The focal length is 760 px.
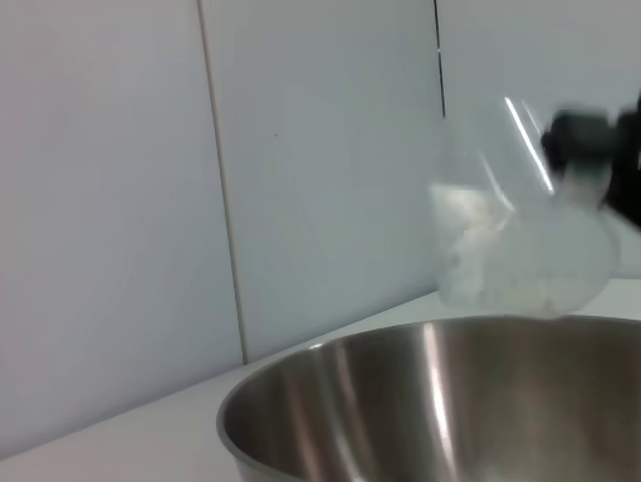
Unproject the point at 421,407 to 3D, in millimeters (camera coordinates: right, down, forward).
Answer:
(51, 84, 386)

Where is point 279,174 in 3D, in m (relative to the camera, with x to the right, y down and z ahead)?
(-0.039, -0.064, 0.739)

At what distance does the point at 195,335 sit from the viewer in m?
0.667

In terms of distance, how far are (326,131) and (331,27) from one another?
10.7 cm

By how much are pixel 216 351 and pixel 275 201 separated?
0.154m

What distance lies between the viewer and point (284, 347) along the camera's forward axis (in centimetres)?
74.6

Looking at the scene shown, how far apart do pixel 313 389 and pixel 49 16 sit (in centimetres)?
37.0

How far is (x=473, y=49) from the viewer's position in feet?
2.995

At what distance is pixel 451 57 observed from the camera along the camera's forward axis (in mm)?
934

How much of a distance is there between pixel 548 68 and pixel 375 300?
1.055 feet

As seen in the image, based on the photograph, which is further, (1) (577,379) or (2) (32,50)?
(2) (32,50)

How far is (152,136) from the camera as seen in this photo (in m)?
0.634

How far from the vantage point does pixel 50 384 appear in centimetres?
57.3

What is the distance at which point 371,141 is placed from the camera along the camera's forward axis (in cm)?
84.2

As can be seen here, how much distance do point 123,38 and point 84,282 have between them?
0.195 m

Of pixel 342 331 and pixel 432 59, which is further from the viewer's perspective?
pixel 432 59

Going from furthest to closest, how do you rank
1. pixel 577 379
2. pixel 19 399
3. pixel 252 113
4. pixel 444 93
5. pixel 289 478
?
pixel 444 93
pixel 252 113
pixel 19 399
pixel 577 379
pixel 289 478

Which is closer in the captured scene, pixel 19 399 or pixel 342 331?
pixel 19 399

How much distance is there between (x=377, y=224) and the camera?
2.789 ft

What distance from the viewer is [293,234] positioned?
2.472 ft

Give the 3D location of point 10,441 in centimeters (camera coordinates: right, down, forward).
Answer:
(-22.0, 14.2, 55.1)

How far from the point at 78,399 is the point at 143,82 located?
256 mm

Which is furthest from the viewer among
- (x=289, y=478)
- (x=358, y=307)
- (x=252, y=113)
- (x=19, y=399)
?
(x=358, y=307)
